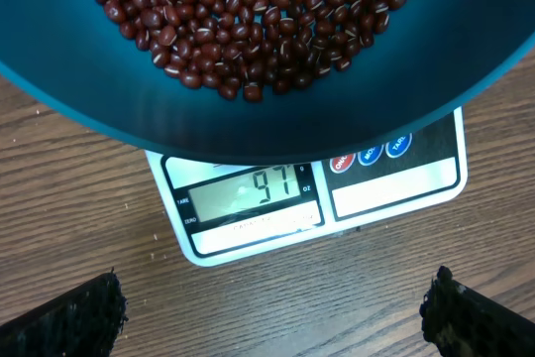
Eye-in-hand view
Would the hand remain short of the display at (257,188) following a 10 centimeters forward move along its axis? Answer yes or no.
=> No
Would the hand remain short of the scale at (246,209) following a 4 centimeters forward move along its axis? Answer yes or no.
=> Yes
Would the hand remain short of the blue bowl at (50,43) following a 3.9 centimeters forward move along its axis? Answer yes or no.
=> No
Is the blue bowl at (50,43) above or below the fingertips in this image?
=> The blue bowl at (50,43) appears above the fingertips in the image.
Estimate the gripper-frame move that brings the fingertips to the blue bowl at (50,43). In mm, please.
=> The gripper should go 61 millimeters left, 67 millimeters up and 22 millimeters forward.
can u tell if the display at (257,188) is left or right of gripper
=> Should be left.
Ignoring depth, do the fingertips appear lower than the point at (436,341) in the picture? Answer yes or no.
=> No.
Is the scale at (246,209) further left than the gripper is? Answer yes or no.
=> Yes
